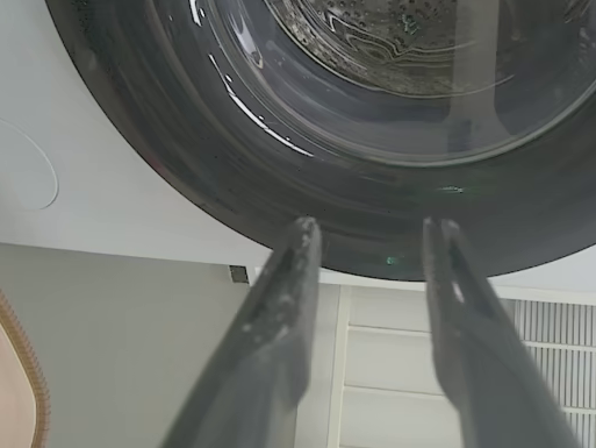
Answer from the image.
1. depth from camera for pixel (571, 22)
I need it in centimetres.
40
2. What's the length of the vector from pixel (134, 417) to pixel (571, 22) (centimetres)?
90
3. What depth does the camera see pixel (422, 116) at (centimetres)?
48
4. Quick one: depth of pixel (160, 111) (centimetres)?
46
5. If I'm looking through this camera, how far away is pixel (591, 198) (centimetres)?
42
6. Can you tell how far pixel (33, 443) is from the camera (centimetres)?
60
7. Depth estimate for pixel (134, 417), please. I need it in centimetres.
101
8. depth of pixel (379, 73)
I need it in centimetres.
48
